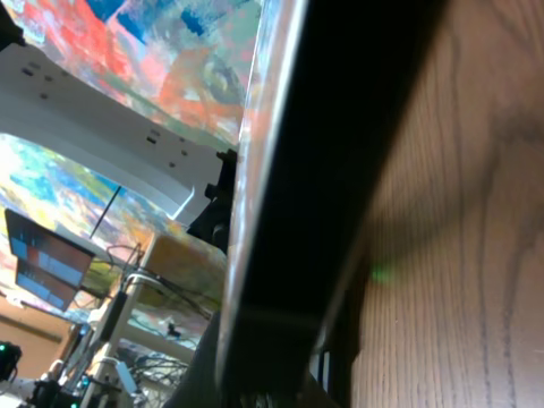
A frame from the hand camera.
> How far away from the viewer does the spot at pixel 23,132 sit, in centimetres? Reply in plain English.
It's roughly 26 centimetres from the lens.
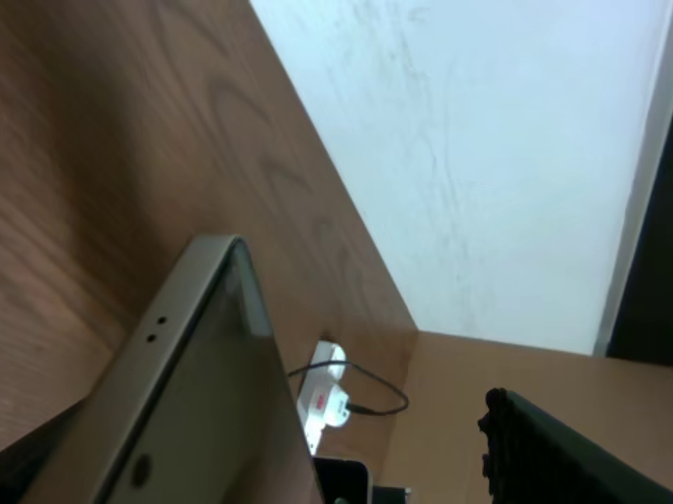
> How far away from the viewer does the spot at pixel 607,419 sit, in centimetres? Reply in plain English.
It's roughly 86 centimetres from the lens.
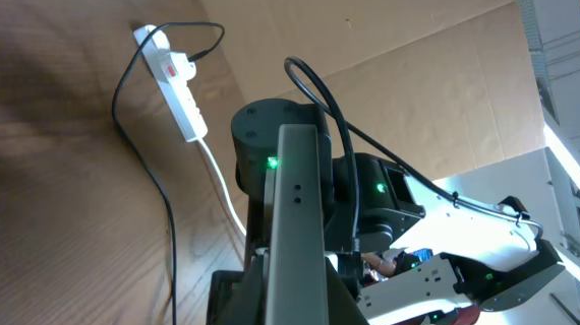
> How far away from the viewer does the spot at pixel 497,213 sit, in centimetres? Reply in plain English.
It's roughly 34 centimetres from the lens.
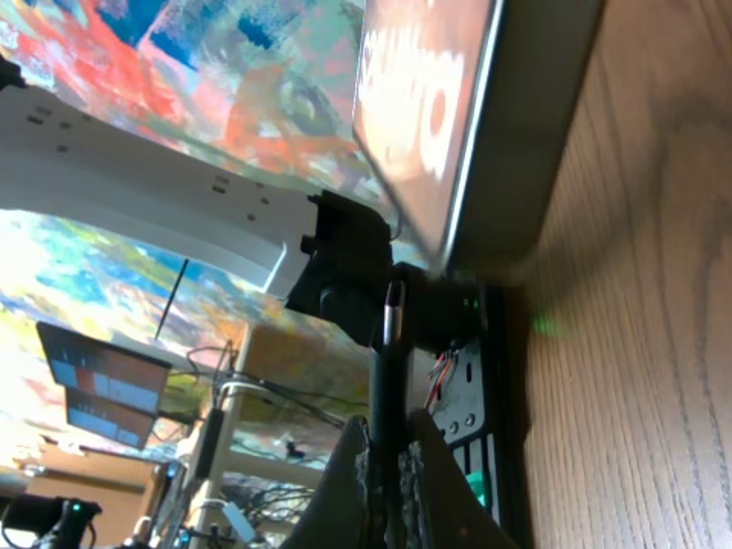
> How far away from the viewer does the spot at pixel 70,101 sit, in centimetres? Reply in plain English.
It's roughly 95 centimetres from the lens.
